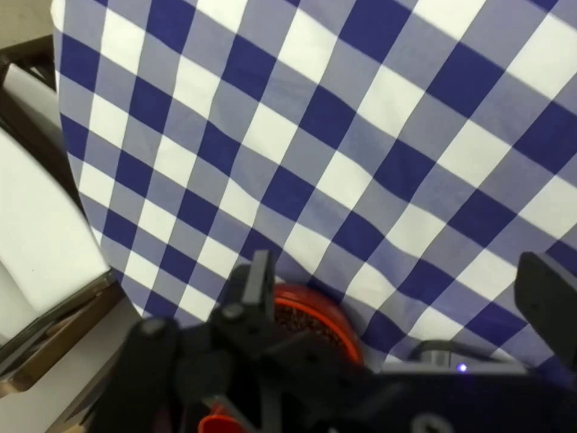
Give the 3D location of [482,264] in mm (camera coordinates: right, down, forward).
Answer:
(180, 44, 401)

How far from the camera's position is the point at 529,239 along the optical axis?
37.4 centimetres

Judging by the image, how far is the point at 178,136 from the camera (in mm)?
452

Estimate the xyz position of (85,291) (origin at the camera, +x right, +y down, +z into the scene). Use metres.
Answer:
(-0.409, 0.153, 0.916)

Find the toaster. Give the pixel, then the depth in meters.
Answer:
(438, 356), 0.432 meters

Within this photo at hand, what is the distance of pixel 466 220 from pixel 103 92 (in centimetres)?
37.7

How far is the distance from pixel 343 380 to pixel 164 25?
1.293ft

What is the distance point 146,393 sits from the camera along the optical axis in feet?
0.291

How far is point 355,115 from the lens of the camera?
0.377 meters

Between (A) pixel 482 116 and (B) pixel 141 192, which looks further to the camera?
(B) pixel 141 192

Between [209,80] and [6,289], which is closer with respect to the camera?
[209,80]

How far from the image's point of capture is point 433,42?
12.96 inches

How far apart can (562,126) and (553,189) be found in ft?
0.173

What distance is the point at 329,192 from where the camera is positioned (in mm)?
422

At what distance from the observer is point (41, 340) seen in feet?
3.041

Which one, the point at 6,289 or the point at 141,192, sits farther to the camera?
the point at 6,289

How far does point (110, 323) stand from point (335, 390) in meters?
1.309

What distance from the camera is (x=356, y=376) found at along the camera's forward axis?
0.282 ft
